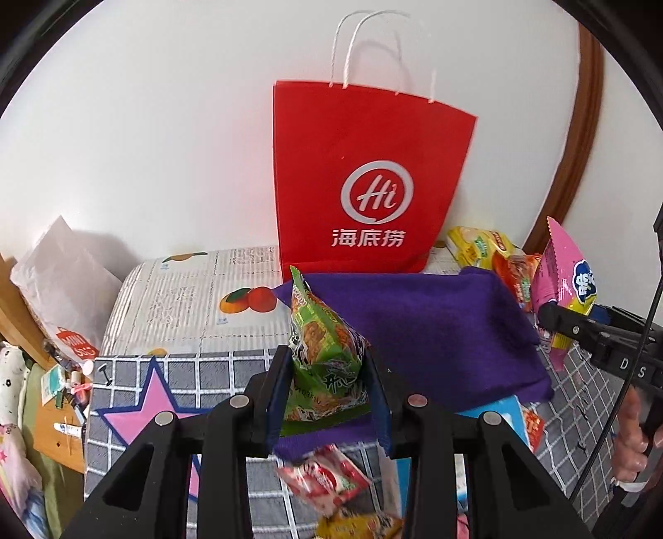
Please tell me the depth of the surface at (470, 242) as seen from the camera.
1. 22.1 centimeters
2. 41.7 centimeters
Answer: 2.
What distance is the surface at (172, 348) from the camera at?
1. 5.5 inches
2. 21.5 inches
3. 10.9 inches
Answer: 3.
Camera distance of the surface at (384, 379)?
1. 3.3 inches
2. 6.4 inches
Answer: 1.
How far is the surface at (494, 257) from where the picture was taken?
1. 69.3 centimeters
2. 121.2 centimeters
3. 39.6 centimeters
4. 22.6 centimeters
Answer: 3.
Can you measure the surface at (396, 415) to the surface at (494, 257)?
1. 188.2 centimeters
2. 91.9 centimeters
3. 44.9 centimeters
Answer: 3.
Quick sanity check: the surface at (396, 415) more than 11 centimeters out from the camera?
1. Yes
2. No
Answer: 2.
